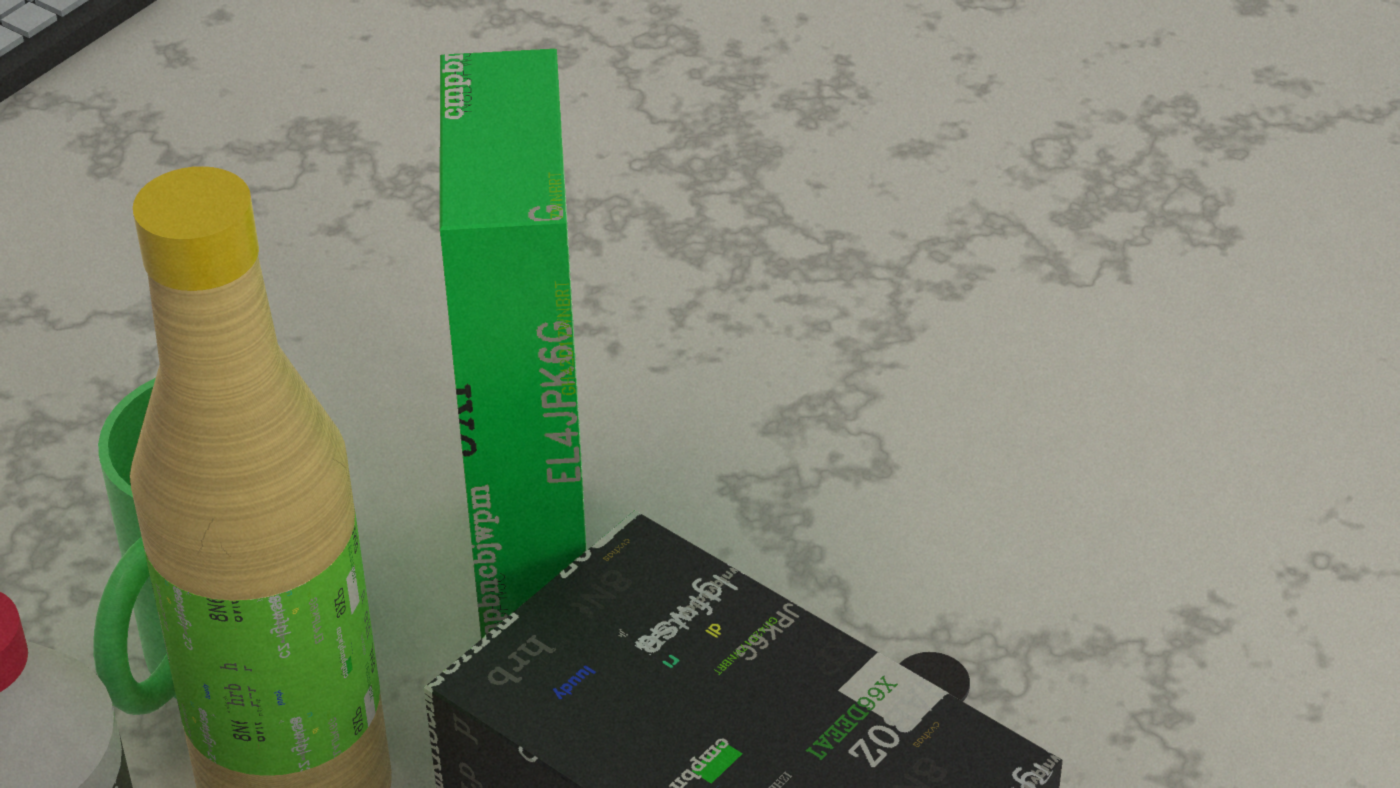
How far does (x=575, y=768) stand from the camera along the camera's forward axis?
771 mm

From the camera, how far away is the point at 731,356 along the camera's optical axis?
3.247 ft

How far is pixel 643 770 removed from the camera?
0.770 m

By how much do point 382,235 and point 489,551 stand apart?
24.1 cm

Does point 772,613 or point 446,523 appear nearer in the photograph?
point 772,613

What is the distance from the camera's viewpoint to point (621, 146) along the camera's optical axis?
1.085m

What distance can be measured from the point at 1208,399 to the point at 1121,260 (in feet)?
0.269

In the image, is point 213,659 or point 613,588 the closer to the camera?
point 213,659

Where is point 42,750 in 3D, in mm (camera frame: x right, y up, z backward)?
(-174, -94, -714)

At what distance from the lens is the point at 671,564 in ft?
2.723

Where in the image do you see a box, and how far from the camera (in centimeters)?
(511, 320), 77.5 centimeters

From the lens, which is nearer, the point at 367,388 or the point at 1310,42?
the point at 367,388

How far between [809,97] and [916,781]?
1.357 ft

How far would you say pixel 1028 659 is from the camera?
2.880ft

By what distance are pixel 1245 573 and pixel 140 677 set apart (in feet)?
1.206

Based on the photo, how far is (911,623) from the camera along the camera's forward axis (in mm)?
890

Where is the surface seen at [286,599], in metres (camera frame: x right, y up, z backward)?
(-0.115, -0.057, -0.748)

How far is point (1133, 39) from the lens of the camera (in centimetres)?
113.5
